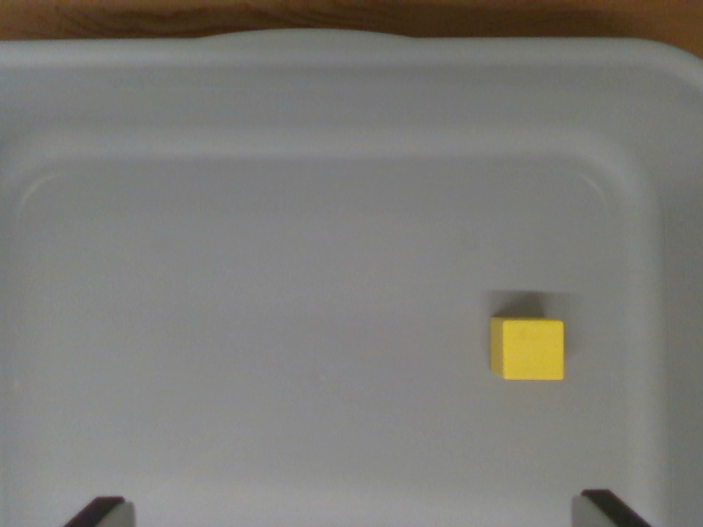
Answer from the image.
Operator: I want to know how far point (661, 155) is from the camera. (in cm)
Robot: 52.8 centimetres
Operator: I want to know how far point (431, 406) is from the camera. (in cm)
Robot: 53.0 centimetres
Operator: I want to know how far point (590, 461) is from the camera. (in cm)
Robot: 53.0 centimetres
